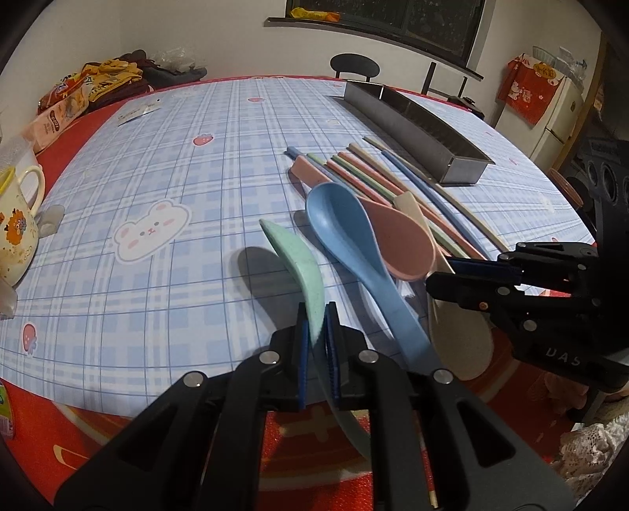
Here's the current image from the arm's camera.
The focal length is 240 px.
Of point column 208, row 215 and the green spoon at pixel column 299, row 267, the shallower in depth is the green spoon at pixel column 299, row 267.
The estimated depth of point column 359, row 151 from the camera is 0.246 m.
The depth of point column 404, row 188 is 0.217 m.
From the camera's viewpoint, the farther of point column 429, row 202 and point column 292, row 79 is point column 292, row 79.
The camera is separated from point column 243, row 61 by 0.906 m.
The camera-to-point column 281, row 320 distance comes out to 0.128 m.
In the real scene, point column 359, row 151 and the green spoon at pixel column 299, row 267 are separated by 0.184 m, point to point.
